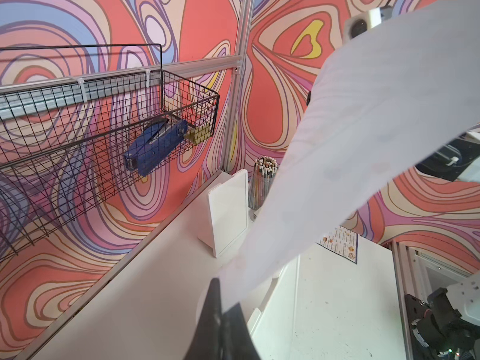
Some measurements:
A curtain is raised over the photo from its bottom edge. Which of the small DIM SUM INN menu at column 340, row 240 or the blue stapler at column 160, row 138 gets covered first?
The small DIM SUM INN menu
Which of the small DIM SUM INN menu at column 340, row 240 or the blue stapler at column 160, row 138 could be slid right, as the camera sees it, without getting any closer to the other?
The small DIM SUM INN menu
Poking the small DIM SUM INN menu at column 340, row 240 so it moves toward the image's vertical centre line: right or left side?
Right
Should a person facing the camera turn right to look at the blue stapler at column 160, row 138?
Yes
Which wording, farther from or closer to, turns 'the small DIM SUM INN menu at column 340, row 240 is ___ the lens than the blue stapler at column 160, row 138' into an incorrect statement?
Closer to
